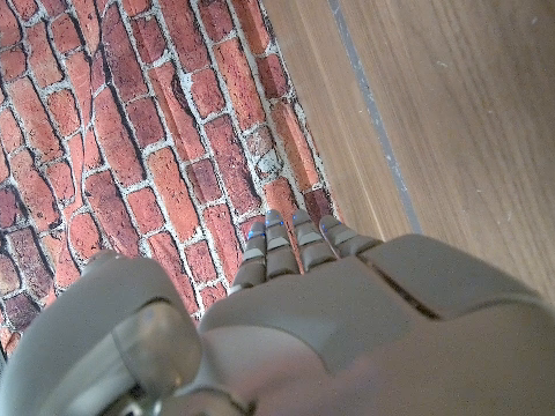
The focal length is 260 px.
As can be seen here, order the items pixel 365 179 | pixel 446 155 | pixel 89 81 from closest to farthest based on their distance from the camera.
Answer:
pixel 446 155
pixel 365 179
pixel 89 81

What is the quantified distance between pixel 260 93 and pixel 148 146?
257mm

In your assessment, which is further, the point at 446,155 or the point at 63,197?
the point at 63,197

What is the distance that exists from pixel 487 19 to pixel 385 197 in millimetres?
207

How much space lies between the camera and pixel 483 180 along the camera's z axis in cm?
19.8

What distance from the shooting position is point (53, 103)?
0.53 metres

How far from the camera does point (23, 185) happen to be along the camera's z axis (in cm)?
52.1

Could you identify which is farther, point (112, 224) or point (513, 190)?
point (112, 224)

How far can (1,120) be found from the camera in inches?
20.55

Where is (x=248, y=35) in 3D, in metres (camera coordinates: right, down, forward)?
(-0.067, -0.336, 0.550)

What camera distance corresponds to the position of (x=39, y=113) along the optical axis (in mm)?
526

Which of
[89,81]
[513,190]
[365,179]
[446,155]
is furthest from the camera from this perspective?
[89,81]

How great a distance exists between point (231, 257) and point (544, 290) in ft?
1.45

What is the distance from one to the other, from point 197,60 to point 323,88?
0.945 feet

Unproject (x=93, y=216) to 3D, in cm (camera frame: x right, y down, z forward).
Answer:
(-39.0, 1.6, 48.9)

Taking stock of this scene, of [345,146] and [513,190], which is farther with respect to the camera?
[345,146]

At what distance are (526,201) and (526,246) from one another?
0.097 feet

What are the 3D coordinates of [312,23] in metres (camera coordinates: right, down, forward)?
(0.044, -0.227, 0.362)

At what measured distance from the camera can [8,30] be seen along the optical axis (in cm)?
55.4

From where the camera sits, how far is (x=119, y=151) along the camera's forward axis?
0.49 meters

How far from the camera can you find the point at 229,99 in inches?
21.01

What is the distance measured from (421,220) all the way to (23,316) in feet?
2.67

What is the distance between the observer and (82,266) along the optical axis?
0.49m
